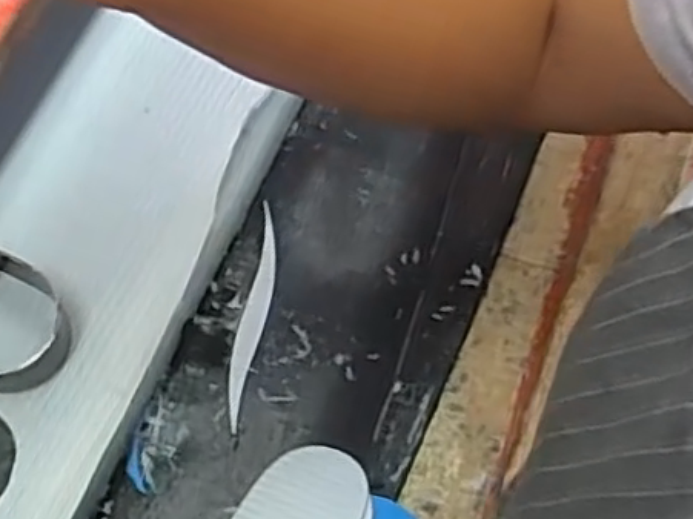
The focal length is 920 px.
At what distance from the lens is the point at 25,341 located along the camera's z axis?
0.46m

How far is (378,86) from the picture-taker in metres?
0.38

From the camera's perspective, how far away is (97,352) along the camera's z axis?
0.47 metres

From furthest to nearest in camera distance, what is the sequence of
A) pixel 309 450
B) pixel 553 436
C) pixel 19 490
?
pixel 309 450, pixel 19 490, pixel 553 436

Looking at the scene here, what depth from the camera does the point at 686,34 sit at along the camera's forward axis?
325mm

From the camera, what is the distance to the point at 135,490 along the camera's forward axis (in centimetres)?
47.8

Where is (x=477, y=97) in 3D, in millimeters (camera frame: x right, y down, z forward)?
(52, -66, 391)

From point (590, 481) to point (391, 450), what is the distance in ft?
0.67

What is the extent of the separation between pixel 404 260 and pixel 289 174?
0.09 meters

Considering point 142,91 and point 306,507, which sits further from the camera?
point 142,91

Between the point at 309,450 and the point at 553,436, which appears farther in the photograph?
the point at 309,450

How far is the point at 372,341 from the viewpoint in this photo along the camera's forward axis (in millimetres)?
515

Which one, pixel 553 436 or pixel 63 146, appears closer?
pixel 553 436

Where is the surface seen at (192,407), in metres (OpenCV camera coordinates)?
(-0.085, 0.082, 0.500)

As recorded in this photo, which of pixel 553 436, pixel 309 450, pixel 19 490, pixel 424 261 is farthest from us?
pixel 424 261

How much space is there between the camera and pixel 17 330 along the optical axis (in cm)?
46.4

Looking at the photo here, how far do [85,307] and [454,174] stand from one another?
0.741 feet

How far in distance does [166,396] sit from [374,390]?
0.12 metres

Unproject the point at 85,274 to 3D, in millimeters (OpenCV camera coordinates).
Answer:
(-143, 8, 493)

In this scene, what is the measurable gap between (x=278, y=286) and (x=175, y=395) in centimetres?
8.8

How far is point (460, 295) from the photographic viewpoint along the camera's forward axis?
519mm

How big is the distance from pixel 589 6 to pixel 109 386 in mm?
285

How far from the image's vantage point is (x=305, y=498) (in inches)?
18.45
